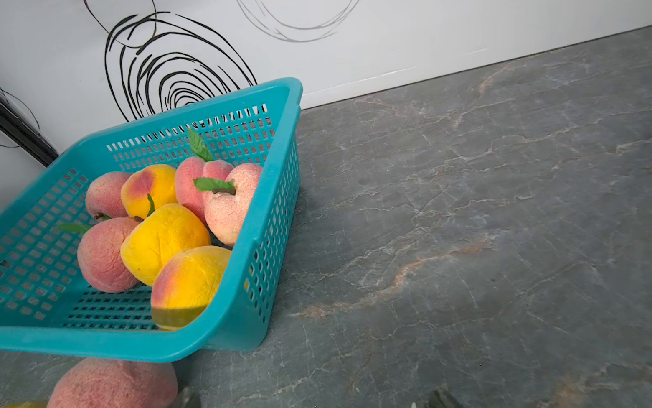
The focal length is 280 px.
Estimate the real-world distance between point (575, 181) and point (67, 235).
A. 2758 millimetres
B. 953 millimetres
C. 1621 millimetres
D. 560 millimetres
D.
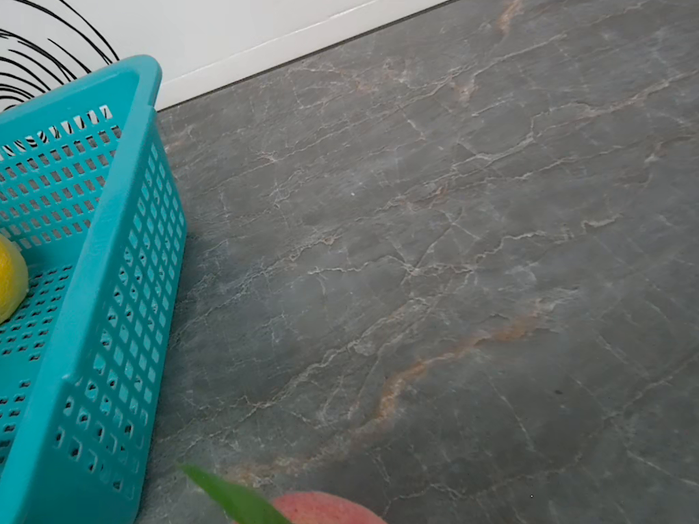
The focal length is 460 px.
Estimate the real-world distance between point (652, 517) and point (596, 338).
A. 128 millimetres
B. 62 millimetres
B.
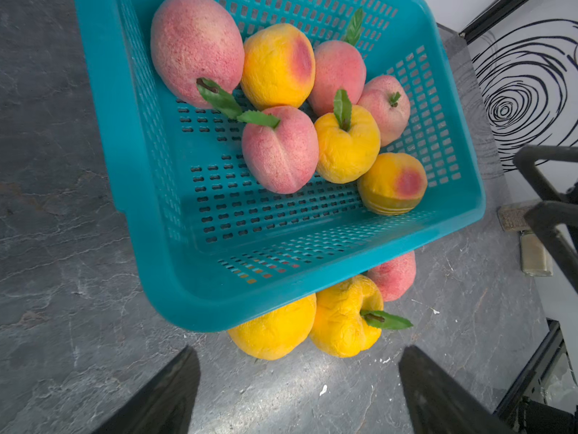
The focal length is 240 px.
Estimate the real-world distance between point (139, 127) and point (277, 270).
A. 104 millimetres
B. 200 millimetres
A.
